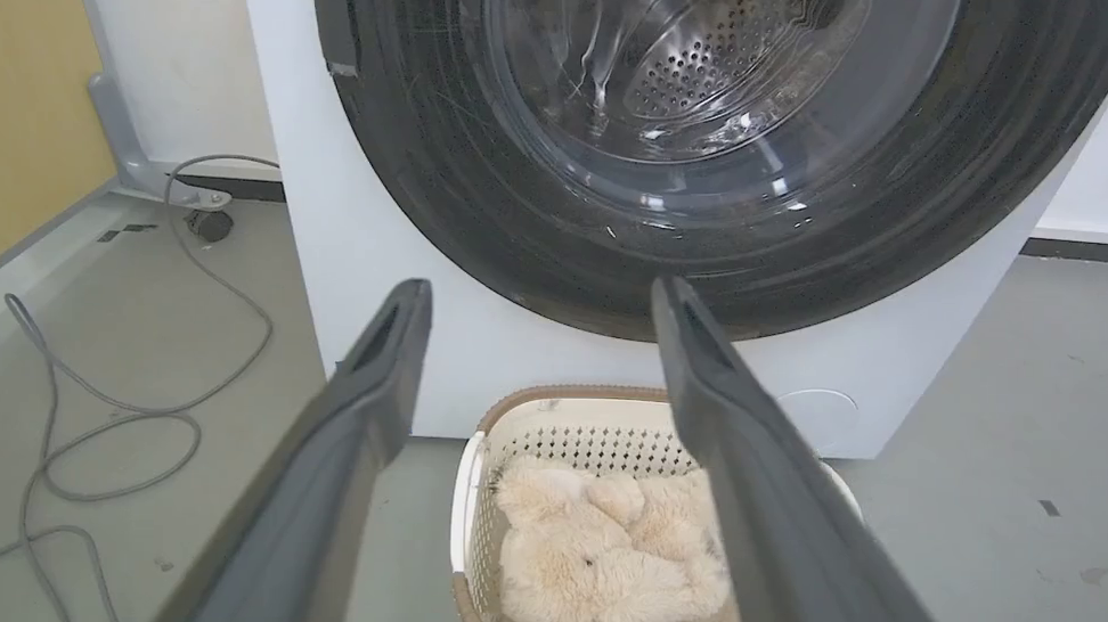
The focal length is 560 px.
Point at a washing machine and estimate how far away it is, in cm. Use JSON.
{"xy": [738, 78], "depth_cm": 44.7}
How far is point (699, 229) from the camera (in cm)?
45.2
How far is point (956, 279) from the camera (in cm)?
47.5
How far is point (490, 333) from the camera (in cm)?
51.4
